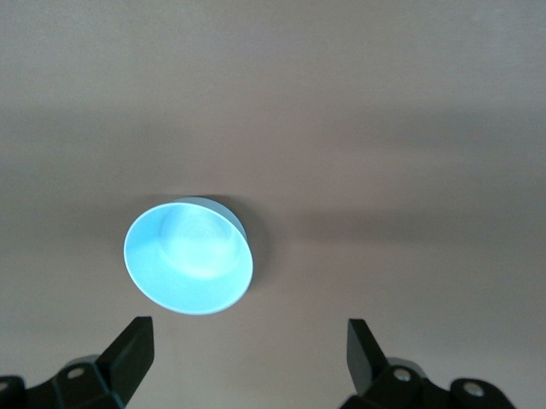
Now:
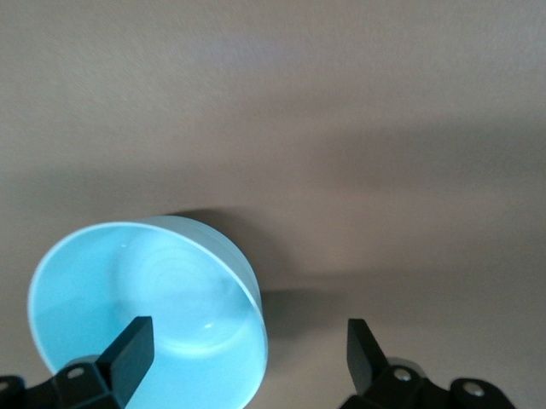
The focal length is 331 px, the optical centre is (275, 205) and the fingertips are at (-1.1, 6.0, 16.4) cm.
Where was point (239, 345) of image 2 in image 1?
[233, 271]
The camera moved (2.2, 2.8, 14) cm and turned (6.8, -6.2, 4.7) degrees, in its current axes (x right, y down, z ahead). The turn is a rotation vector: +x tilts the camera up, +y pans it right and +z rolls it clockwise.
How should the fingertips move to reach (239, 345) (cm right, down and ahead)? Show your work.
Same point in image 1: (233, 271)
Lens distortion: small
Corrected for the turn = (233, 271) rotated by (-6.8, 6.2, -4.7) degrees = (276, 314)
Shift in x = 276 - 239 = 37 px
Pixels from centre = 276 - 275 = 1 px
Depth = (focal length * move right - pixels from centre * move ahead) / shift = (331 * 2.2 - 1 * 14) / 37 = (728.2 - 14) / 37 = 714.2 / 37 = 19.3 cm
Right of the camera = (x - centre x) * depth / focal length = (239 - 275) * 19.3 / 331 = -2.1 cm
Down from the camera = (y - centre y) * depth / focal length = (345 - 205) * 19.3 / 331 = 8.2 cm
From the fingertips = (right, down, depth) - fingertips = (-2.1, 8.2, 19.3) - (-1.1, 6.0, 16.4) = (-1.0, 2.2, 2.9) cm
Would closing now pinch that exact spot? no
